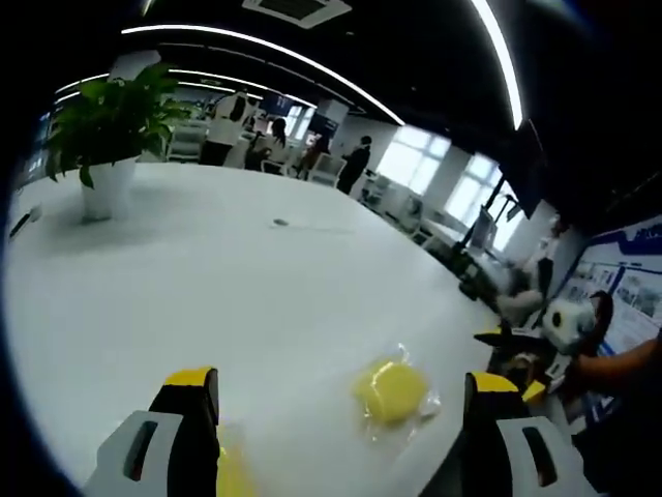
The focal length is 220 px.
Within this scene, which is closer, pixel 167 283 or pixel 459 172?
pixel 167 283

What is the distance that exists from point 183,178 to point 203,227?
35.2 centimetres

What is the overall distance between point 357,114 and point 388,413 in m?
6.76

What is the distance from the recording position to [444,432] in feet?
0.73

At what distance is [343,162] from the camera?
9.620 feet

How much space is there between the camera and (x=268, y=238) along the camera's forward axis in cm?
45.8

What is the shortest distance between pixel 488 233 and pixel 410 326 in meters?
0.92

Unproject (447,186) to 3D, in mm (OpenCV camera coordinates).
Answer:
(2202, -1707, 3960)

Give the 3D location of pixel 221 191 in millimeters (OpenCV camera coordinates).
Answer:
(-367, -238, 567)

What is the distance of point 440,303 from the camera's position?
56.7cm

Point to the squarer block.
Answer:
(234, 474)

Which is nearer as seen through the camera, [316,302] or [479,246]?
[316,302]

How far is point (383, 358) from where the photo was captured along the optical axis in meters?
0.31

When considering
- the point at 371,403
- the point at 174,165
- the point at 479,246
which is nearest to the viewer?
the point at 371,403

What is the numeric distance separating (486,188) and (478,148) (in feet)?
3.05

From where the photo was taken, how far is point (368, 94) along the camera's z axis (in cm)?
338.7

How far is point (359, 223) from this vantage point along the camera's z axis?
0.86m

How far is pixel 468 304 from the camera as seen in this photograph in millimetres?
661

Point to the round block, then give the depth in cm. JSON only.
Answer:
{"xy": [390, 391], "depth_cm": 21.8}
